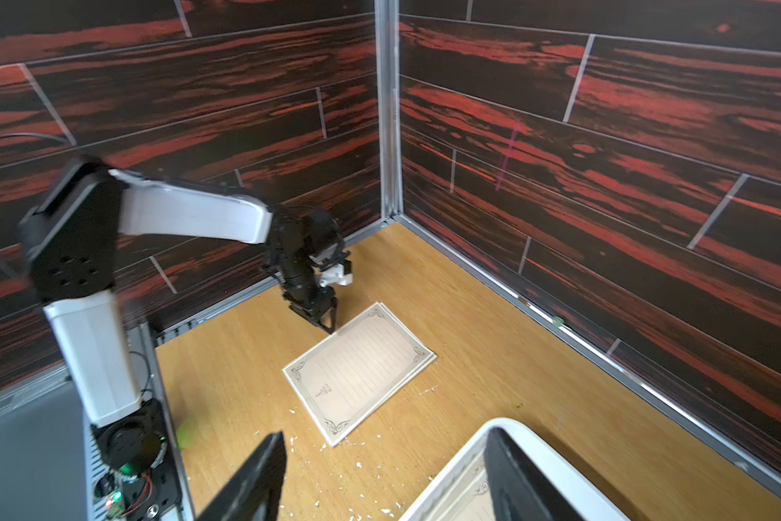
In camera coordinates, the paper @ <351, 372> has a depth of 62.2 centimeters.
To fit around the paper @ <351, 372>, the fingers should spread 17.9 centimeters.
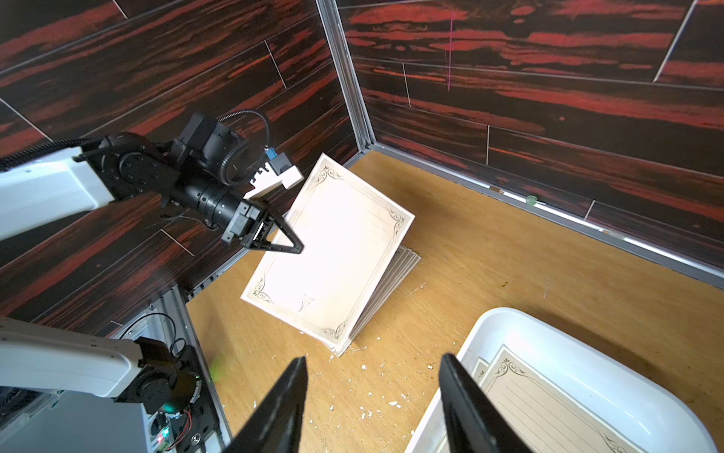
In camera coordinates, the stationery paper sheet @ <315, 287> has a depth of 42.8 centimeters.
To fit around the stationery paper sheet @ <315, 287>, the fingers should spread 15.9 centimeters.
